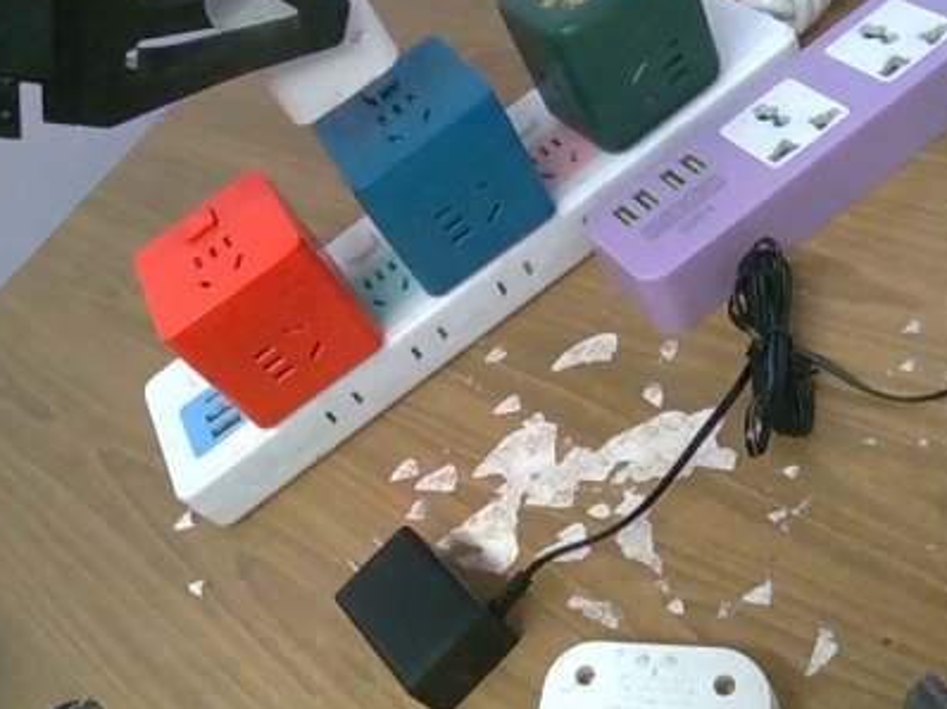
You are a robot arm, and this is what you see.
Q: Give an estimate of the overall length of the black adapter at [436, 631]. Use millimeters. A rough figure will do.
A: ~53 mm
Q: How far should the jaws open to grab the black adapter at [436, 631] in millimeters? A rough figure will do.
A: ~33 mm
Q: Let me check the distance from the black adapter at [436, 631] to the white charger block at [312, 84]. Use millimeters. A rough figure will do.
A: ~174 mm
